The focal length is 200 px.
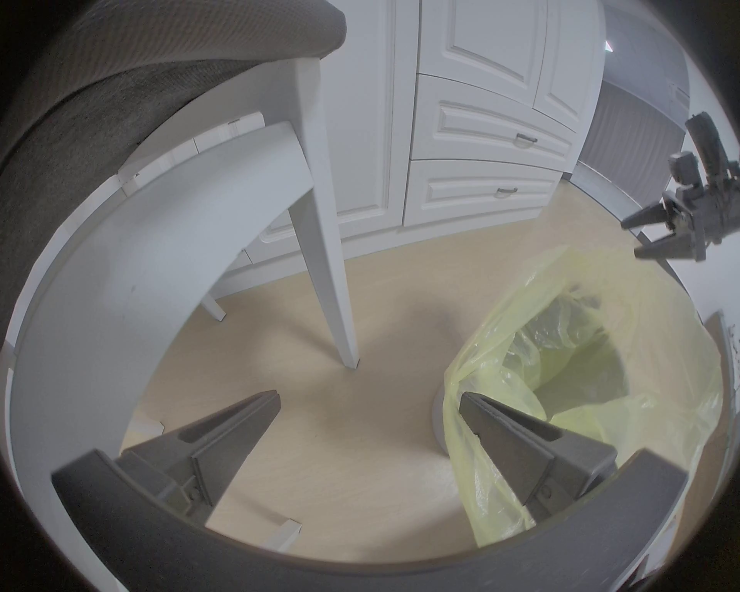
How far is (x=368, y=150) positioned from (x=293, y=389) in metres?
0.494

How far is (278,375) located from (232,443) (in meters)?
0.365

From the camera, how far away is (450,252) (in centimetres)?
58.6

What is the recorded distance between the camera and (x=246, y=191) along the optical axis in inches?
2.47

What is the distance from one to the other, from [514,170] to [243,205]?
752 millimetres

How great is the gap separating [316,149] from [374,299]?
0.403 meters

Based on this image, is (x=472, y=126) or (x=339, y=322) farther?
(x=472, y=126)

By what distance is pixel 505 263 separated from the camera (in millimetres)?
565

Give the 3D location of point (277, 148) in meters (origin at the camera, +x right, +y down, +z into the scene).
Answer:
(-0.042, -0.066, 0.072)

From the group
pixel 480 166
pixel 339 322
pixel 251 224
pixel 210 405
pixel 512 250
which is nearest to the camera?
pixel 251 224

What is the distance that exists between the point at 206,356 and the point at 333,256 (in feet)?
1.526

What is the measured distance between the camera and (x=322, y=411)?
332mm

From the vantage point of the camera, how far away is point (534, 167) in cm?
49.2

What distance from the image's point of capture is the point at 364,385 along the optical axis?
14.27 inches

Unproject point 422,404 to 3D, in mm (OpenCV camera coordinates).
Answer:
(98, 201, 337)

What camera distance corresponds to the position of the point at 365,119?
0.290 m

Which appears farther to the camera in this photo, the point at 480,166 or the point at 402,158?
the point at 480,166

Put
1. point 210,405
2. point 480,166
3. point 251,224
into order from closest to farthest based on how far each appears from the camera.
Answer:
point 251,224
point 210,405
point 480,166

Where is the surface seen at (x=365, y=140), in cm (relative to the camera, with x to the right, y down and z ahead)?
(-0.9, -29.9, 32.3)

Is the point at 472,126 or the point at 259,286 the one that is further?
the point at 259,286

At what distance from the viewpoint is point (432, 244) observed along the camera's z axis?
24.00 inches

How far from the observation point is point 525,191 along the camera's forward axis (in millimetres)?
572

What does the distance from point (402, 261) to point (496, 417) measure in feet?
1.716
